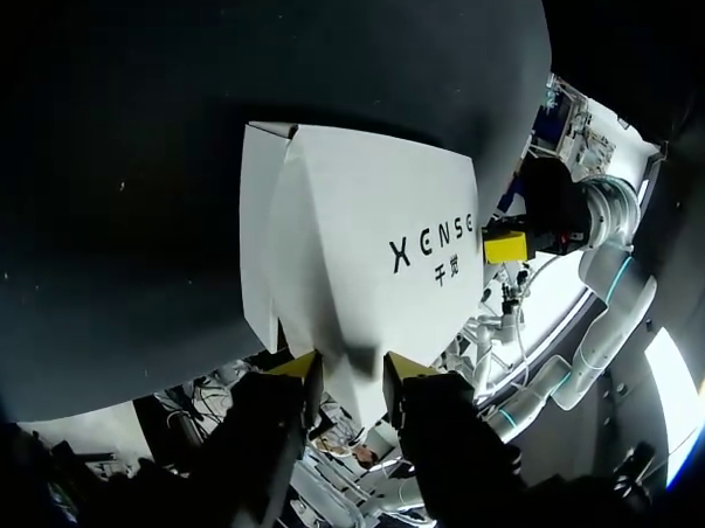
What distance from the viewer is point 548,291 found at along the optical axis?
331.7 cm

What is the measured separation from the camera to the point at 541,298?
11.248 feet

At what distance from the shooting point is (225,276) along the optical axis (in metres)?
0.147

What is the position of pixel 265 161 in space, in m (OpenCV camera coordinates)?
(-0.037, -0.044, 0.096)

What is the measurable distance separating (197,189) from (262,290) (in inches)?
2.68

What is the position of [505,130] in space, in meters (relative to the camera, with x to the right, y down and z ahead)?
(0.272, -0.238, 0.329)

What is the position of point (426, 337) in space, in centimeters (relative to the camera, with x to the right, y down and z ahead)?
(5.3, 5.2, 16.6)

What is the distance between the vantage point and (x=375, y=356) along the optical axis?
4.97 inches

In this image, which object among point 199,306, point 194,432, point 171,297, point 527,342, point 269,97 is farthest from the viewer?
point 527,342

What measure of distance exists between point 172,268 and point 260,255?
5.6 cm

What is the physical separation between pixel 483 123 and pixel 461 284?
0.751 feet

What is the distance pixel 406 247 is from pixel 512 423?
0.556 meters

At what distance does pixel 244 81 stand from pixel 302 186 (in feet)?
0.209

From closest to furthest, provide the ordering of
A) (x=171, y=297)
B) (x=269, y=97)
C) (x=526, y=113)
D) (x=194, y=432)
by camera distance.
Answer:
(x=269, y=97) → (x=171, y=297) → (x=526, y=113) → (x=194, y=432)

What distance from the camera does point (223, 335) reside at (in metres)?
0.178

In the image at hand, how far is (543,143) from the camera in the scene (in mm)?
2807

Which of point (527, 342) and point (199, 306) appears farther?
point (527, 342)

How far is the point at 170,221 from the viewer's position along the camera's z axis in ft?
0.328

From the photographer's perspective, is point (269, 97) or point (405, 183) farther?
point (405, 183)

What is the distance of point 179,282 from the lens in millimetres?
122

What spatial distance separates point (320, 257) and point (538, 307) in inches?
190.81

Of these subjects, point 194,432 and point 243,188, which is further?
point 194,432

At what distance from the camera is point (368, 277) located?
0.120 meters
